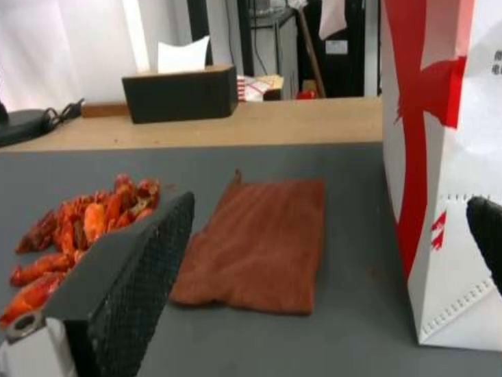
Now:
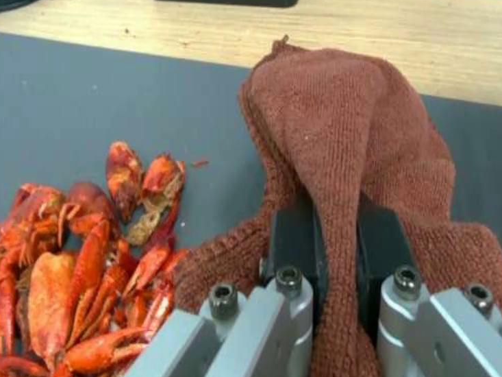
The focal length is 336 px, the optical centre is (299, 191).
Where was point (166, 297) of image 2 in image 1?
hidden
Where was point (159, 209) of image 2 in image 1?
[146, 201]
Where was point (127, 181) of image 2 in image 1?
[127, 189]
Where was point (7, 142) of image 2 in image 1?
[44, 195]
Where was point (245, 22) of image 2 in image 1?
[197, 128]
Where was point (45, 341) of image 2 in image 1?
[94, 234]
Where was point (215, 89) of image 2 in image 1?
[177, 158]
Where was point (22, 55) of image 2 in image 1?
[44, 159]
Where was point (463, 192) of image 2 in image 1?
[316, 176]
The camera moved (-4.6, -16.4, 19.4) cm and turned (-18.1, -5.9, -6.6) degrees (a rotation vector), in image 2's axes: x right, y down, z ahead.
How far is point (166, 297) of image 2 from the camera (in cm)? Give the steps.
In image 1: hidden, so can't triangulate
Estimated depth ~ 20.4 cm
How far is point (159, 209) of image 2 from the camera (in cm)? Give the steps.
In image 1: (146, 201)
Lens distortion: small
Without the rotation = (146, 201) rotated by (18.1, 5.9, 6.6) degrees = (186, 78)
Shift in y = 78 - 209 = -131 px
Pixels from centre = 78 - 191 = -113 px
Depth = (focal length * move down - pixels from centre * move ahead) / shift = (336 * (-16.4) - (-113) * 19.4) / (-131) = (-5510.4 - (-2192.2)) / (-131) = -3318.2 / (-131) = 25.3 cm
